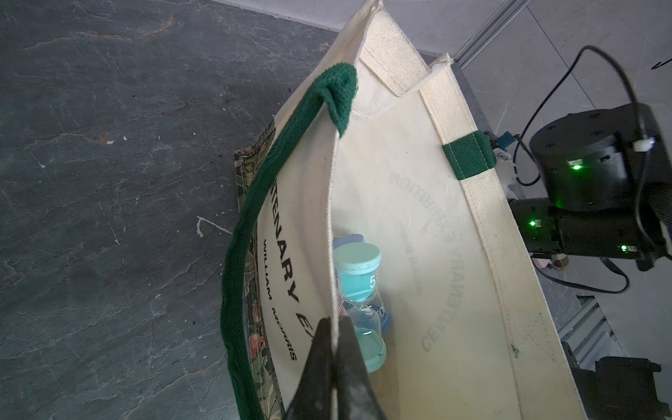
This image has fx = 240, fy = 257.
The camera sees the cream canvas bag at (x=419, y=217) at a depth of 254 mm.
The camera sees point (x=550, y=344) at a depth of 187 mm.
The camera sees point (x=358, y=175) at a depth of 270 mm.
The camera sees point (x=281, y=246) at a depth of 120 mm.
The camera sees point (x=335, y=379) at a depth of 70 mm.
